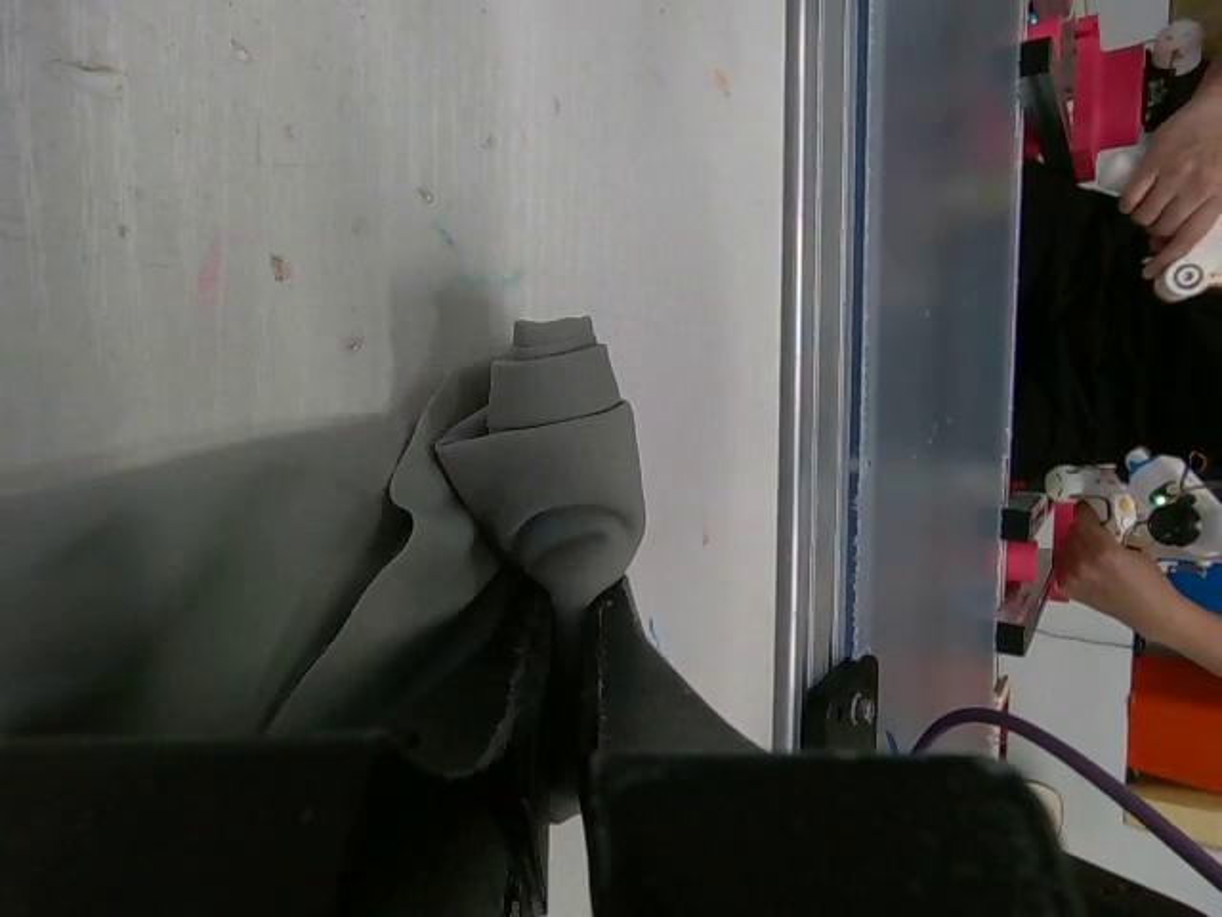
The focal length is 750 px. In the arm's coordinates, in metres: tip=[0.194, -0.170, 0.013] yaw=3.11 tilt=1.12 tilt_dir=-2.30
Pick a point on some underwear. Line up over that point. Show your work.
Underwear: pixel (564, 459)
Spot straight below the gripper: (538, 579)
Offset right in the image ≈ -0.022 m (measured in the arm's xy plane; from this camera angle, the point appears right of the landing spot)
Offset up in the image ≈ 0.027 m
Image right, in the arm's axes = (cos(yaw), sin(yaw)) = (cos(3.11), sin(3.11)) = (-1.000, 0.032)
Image up, in the arm's axes = (-sin(yaw), cos(yaw)) = (-0.032, -1.000)
Move = offset right × image right + offset up × image up = -0.022 × (-1.000, 0.032) + 0.027 × (-0.032, -1.000) = (0.021, -0.028) m
Goal = tip + move = (0.194, -0.170) + (0.021, -0.028) = (0.215, -0.198) m
Length of the move = √(0.021² + (-0.028)²) = 0.035 m
Lined up before moving (within 0.02 m)? 0.035 ≥ 0.02, so no
